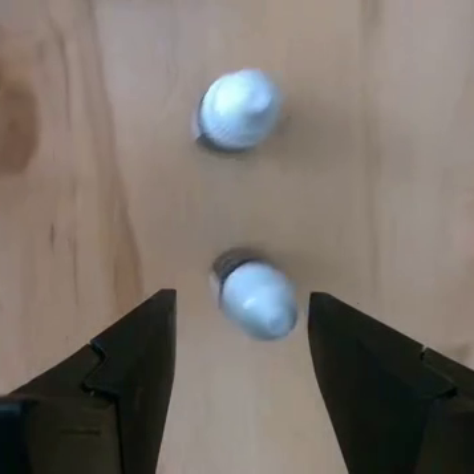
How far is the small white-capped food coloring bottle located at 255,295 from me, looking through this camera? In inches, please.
About 4.1 in

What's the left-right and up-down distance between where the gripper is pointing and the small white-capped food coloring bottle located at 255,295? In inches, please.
Right by 0.0 in; up by 0.3 in

